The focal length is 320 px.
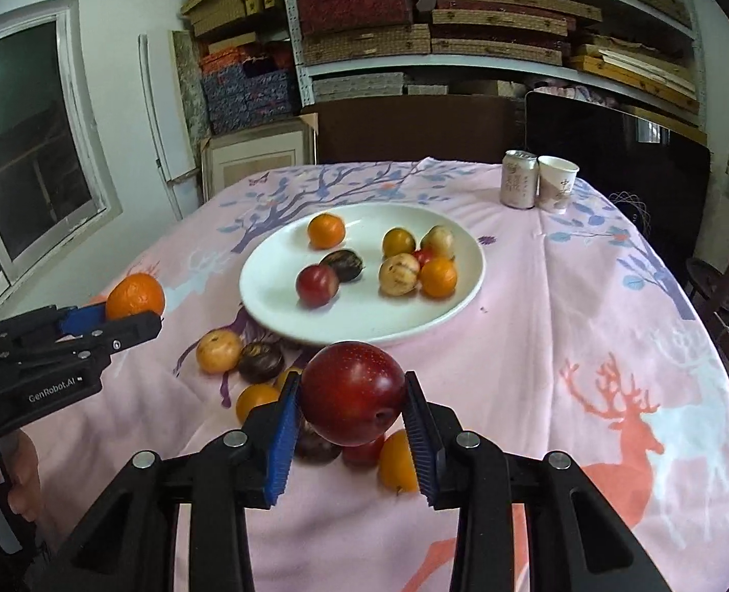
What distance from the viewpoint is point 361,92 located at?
114.1 centimetres

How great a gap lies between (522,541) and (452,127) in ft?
4.210

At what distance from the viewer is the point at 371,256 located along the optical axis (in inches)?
14.63

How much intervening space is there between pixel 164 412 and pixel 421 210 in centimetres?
37.4

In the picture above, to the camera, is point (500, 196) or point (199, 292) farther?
point (500, 196)

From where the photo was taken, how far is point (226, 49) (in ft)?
3.699

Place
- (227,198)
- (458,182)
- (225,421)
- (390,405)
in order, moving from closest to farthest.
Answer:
(390,405)
(225,421)
(458,182)
(227,198)

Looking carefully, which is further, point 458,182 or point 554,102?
point 554,102

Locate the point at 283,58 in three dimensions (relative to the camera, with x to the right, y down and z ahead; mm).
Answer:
(-395, -1206, 1219)

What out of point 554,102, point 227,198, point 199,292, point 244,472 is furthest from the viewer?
point 554,102

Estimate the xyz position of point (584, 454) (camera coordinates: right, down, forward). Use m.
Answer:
(0.156, 0.110, 0.159)

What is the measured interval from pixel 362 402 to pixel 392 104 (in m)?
1.294

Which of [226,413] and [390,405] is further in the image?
[226,413]

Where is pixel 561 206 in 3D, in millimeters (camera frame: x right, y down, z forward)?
(330, -150, 436)

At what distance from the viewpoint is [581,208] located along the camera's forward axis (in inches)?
17.37

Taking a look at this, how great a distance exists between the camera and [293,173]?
0.708 m

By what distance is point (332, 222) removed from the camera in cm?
37.6

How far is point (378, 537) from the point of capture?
0.143 m

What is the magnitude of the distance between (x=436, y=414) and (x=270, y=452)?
4.9 cm

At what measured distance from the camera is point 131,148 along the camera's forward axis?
3.334 feet

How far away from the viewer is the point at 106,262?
39.76 inches

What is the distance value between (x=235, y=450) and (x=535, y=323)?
0.277 metres

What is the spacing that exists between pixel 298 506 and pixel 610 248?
466 millimetres
